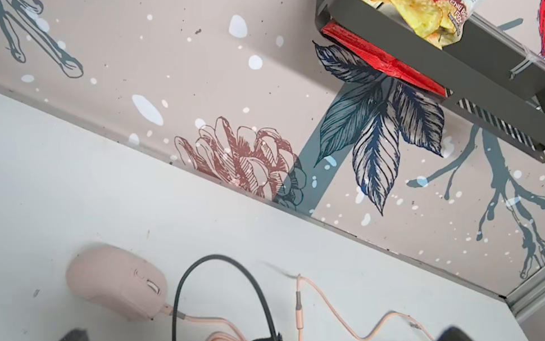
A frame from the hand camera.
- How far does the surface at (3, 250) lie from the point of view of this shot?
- It's roughly 40.6 centimeters from the lens.
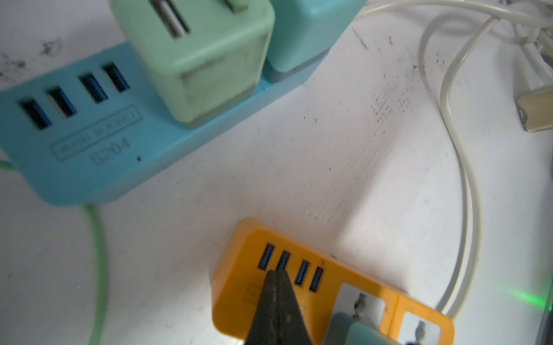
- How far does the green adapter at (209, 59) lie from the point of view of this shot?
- It's roughly 5.6 centimeters from the lens.
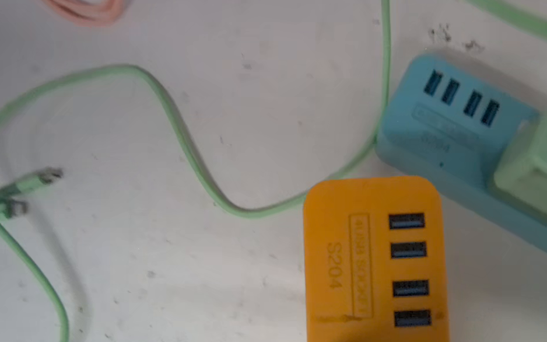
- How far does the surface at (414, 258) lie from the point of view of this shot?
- It's roughly 12.7 centimeters from the lens.
